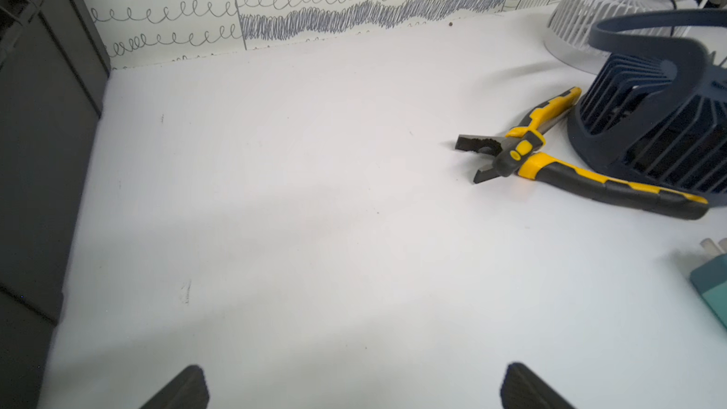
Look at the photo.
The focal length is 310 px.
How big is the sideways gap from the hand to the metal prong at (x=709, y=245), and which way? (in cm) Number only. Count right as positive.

22.3

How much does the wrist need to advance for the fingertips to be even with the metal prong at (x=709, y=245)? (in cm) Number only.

10.2

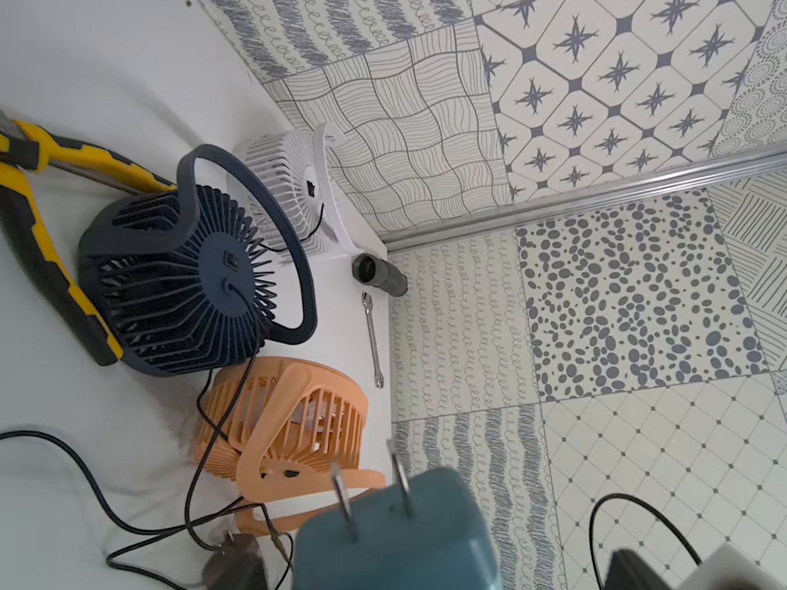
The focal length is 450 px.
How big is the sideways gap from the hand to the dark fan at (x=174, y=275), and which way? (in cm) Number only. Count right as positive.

-17.0

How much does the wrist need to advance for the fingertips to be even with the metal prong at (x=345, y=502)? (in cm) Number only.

1.0

